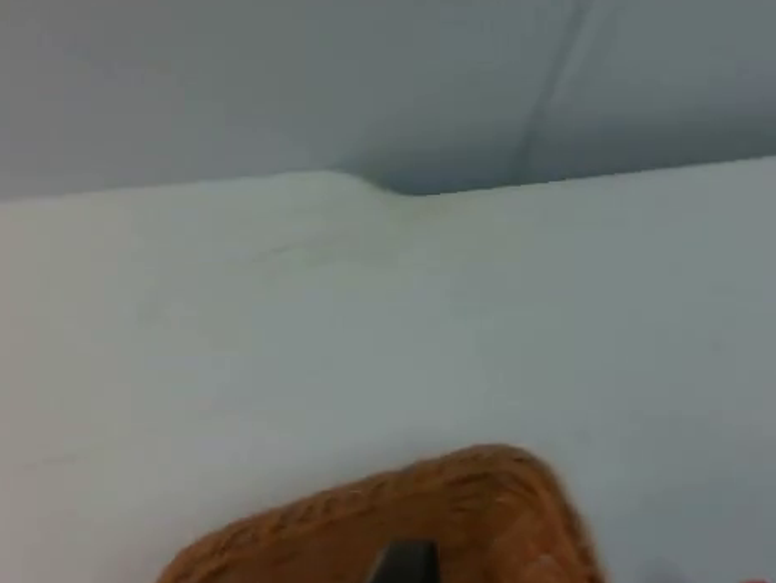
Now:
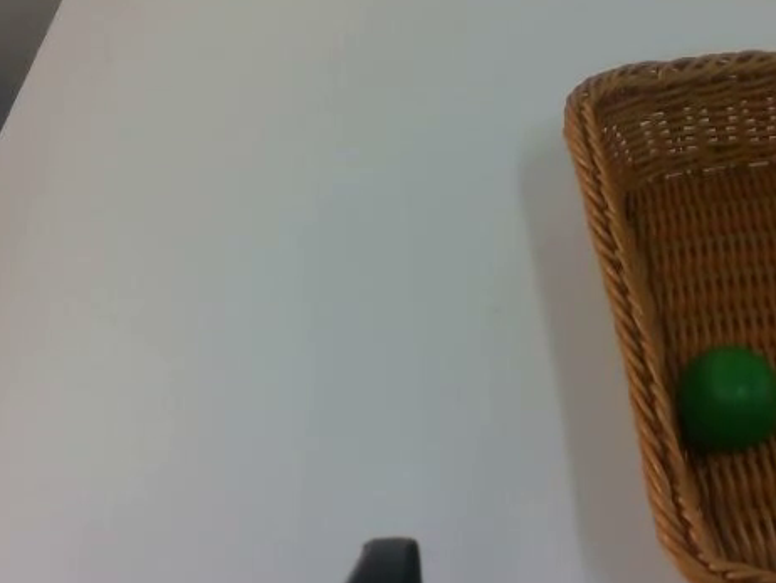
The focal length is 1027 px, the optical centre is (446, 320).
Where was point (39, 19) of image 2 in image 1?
out of view
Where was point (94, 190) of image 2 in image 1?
out of view
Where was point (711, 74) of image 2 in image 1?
[318, 525]
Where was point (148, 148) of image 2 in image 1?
out of view
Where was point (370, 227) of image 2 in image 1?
out of view
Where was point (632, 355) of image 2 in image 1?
out of view
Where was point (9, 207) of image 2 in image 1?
out of view
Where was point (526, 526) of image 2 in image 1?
out of view
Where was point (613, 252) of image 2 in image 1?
out of view
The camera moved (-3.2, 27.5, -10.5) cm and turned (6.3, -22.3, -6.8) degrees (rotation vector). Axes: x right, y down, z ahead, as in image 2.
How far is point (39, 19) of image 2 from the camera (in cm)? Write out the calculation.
Same point in image 1: out of view, so can't triangulate
Depth ~ 85.5 cm
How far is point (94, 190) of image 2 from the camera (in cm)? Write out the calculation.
Same point in image 1: out of view, so can't triangulate
Depth ~ 61.1 cm
